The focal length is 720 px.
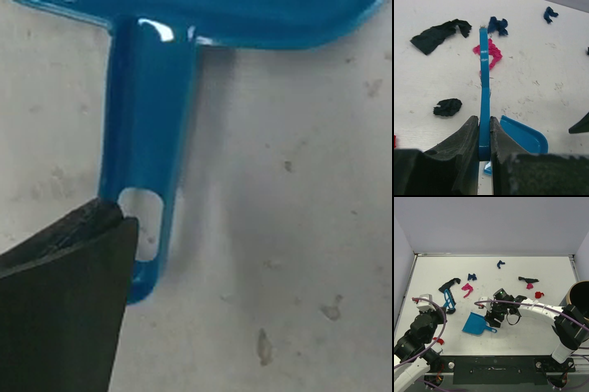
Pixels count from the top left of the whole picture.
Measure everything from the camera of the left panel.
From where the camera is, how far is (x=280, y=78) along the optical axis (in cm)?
19.5

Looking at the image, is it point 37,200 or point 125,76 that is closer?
point 125,76

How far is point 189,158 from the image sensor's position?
8.11 inches

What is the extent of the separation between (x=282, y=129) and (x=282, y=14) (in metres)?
0.032

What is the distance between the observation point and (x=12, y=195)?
0.220m

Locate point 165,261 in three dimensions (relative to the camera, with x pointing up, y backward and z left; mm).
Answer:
(-19, -216, 8)

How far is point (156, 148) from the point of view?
0.191 metres

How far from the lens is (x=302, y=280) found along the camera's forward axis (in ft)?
0.689

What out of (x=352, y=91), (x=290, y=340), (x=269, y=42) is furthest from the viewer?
(x=290, y=340)

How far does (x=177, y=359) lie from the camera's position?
0.736 feet

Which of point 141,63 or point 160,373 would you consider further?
point 160,373

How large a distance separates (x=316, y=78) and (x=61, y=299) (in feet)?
0.355

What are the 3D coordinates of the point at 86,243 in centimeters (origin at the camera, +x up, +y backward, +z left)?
(-0.7, -12.2, 1.7)

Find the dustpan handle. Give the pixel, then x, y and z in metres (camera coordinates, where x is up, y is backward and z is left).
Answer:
[147,120], at (0.020, -0.189, 0.012)

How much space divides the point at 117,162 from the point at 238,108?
0.036 m

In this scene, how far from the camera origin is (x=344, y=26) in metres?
0.165

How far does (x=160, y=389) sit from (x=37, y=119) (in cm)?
9.0

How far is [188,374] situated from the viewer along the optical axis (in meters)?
0.225
